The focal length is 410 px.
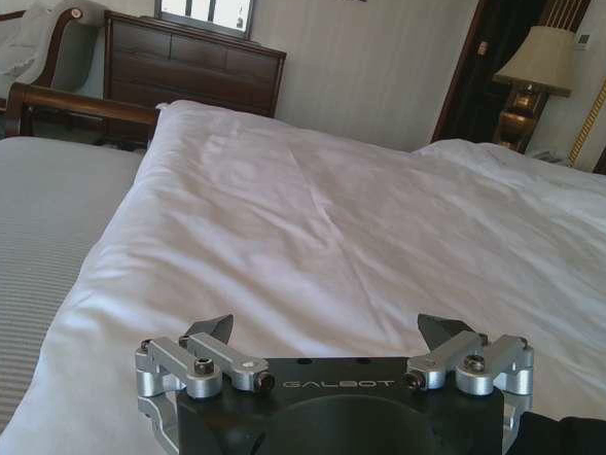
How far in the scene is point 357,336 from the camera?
402mm

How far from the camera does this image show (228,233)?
0.546 metres

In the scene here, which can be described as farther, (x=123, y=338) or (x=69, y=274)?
(x=69, y=274)

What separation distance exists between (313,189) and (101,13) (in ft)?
7.938

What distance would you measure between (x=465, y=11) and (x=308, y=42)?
136.7cm

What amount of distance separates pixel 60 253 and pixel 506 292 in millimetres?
747

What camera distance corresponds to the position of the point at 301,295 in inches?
17.70

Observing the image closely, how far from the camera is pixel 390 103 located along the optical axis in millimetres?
3554

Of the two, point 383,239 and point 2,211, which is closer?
point 383,239

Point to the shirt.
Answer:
(576, 446)

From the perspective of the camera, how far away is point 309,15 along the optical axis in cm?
314.3

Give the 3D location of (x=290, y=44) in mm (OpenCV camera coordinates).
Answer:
(-96, -1439, 3199)

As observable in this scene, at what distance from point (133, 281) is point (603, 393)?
49.2 cm

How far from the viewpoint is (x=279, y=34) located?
3.155m

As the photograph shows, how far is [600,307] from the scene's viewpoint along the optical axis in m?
0.629

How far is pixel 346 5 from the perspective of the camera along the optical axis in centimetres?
316.5

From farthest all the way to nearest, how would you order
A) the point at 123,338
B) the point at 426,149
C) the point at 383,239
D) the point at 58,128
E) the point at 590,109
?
the point at 58,128 → the point at 590,109 → the point at 426,149 → the point at 383,239 → the point at 123,338

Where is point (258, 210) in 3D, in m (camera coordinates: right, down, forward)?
(-0.071, -0.027, 0.654)
